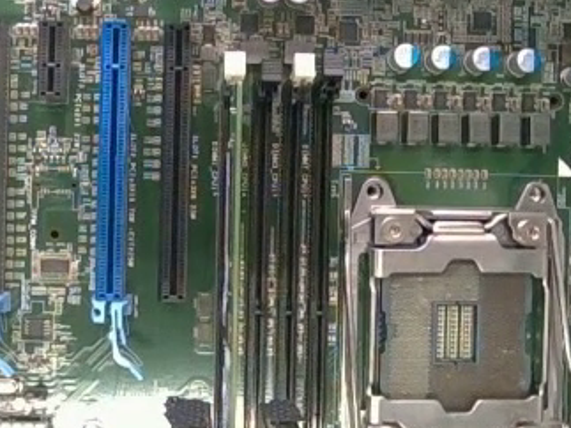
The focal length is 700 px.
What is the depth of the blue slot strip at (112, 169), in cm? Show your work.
Actual span: about 9.2 cm
Endpoints: (108, 303), (117, 18)
Apparent span = sqrt((117 - 108)^2 + (303 - 18)^2) = 285 px
Distance = focal length * actual span / apparent span = 700 * 9.2 / 285 = 22.6 cm
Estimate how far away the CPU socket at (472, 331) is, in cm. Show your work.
Actual span: about 7.9 cm
Endpoints: (339, 327), (569, 334)
Apparent span = sqrt((569 - 339)^2 + (334 - 327)^2) = 230 px
Distance = focal length * actual span / apparent span = 700 * 7.9 / 230 = 24.0 cm
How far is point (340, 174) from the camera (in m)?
0.238
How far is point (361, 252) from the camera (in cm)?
23.6
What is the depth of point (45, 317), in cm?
23.5
